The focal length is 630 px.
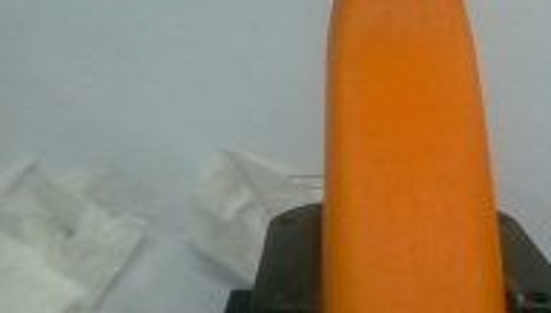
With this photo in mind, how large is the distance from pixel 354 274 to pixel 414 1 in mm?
47

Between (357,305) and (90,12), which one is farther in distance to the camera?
(90,12)

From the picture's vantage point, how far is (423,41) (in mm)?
95

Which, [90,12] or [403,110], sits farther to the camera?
[90,12]

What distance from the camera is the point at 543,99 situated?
221mm

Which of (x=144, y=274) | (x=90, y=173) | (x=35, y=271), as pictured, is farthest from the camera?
(x=90, y=173)

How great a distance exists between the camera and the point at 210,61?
0.254 m

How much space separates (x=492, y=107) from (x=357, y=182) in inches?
6.09

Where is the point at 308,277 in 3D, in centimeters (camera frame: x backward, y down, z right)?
(-8.4, 1.7, 0.5)

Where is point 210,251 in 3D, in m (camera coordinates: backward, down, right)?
(-0.192, 0.029, -0.019)

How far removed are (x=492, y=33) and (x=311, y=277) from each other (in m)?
0.192

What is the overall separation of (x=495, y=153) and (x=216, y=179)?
0.095m

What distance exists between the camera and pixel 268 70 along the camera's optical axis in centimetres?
24.8

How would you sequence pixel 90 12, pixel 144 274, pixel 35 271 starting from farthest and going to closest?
pixel 90 12 → pixel 144 274 → pixel 35 271

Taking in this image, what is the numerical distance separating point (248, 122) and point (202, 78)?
0.030 m

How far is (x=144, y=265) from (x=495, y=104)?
133mm

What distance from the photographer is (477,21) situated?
0.251 meters

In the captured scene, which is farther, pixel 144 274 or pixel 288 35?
pixel 288 35

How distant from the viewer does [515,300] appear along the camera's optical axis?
0.245 ft

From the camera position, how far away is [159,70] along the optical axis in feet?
0.833

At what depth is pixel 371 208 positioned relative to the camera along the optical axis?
81 mm

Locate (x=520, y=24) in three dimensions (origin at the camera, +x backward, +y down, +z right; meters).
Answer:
(-0.247, -0.053, 0.098)

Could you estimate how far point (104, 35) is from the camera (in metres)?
0.271
